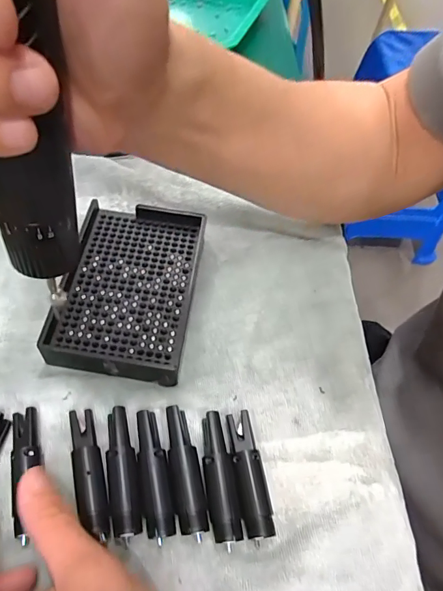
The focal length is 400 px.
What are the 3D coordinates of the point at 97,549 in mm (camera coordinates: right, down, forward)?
(-54, 111, 148)

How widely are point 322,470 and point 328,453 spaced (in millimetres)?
11

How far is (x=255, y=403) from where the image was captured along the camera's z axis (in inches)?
9.97

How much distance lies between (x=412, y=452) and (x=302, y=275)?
159mm

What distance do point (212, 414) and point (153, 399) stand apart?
40 millimetres

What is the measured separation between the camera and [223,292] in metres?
0.302

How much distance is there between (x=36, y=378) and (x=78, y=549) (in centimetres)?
11.8

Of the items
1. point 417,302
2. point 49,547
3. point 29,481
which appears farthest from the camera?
point 417,302

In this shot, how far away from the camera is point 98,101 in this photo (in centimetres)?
15.7

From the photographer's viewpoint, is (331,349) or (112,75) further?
(331,349)

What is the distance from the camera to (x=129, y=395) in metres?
0.237

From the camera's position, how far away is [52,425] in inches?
8.71

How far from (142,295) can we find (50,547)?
0.171 m

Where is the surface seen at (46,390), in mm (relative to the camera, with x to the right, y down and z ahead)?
(-110, 62, 228)

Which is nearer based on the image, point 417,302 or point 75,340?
point 75,340

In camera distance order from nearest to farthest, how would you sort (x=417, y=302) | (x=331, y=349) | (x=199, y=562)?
(x=199, y=562) < (x=331, y=349) < (x=417, y=302)

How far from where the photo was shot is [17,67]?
0.386 ft

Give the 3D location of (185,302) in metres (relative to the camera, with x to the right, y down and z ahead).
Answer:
(-0.027, 0.010, 0.281)

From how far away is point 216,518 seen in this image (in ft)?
0.634

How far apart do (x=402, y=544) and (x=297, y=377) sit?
0.111m

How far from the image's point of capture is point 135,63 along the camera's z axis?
0.484 ft

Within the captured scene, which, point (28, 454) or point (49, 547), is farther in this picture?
point (28, 454)

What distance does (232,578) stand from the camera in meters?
0.184
